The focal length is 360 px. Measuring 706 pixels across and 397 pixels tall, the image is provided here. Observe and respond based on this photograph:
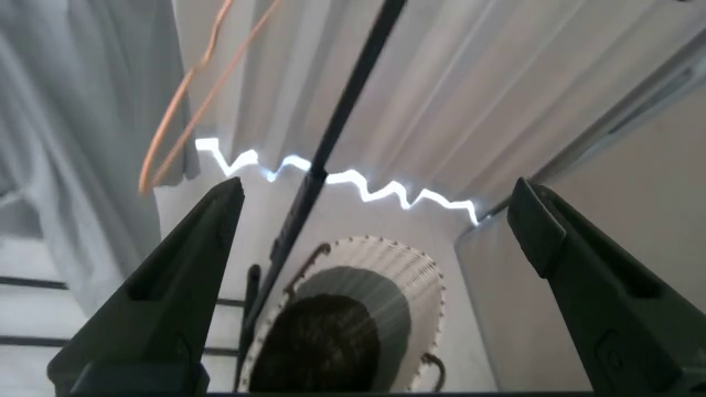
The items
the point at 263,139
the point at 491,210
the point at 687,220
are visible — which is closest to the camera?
the point at 687,220

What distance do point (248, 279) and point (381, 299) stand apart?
0.43 meters

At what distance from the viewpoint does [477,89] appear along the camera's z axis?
3.902ft

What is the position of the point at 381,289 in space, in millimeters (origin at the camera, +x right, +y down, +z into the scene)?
(90, 262, 1023)

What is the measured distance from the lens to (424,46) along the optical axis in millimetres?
1103

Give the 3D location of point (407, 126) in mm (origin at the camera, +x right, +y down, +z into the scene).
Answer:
(216, -267, 1335)

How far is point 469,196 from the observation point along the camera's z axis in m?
1.71

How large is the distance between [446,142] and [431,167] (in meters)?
0.15

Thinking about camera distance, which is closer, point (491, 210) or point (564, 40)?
point (564, 40)

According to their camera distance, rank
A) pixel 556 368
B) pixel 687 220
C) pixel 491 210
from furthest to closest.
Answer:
pixel 491 210
pixel 556 368
pixel 687 220

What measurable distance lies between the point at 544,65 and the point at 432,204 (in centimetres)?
75.8

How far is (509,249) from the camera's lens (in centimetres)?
138.2

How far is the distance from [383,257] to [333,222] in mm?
528

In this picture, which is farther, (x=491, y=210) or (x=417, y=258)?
(x=491, y=210)

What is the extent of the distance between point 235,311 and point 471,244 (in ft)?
3.30

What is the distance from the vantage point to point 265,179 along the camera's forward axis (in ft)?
4.65

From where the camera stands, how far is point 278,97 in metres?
1.20

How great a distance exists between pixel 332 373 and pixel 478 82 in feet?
3.36

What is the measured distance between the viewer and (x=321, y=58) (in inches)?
43.14

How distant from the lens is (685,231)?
88.7 cm

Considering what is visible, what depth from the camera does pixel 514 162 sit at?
58.99 inches

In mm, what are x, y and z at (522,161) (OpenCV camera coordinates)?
(724, -152, 1492)

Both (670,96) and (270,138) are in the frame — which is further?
(270,138)
